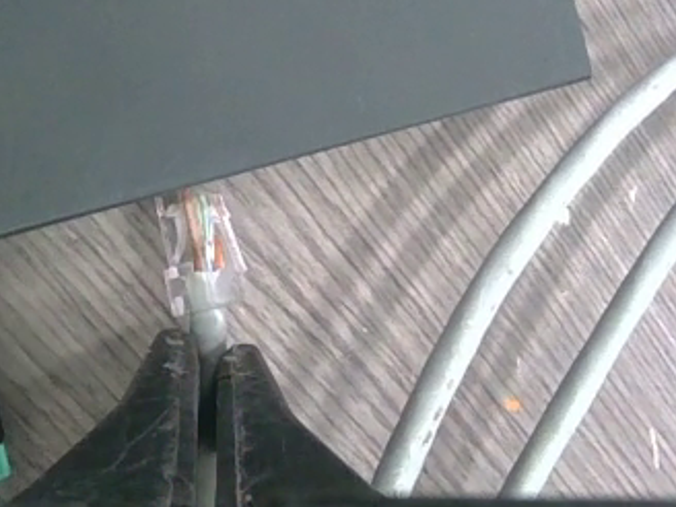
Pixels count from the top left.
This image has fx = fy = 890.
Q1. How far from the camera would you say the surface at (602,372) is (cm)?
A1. about 17.8 cm

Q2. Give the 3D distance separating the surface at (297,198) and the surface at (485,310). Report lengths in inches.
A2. about 1.7 in

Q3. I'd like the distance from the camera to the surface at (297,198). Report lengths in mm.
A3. about 172 mm

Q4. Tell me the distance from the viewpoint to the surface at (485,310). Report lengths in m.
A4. about 0.154 m

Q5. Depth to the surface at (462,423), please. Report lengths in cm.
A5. about 19.2 cm

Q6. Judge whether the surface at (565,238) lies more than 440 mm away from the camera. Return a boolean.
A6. false

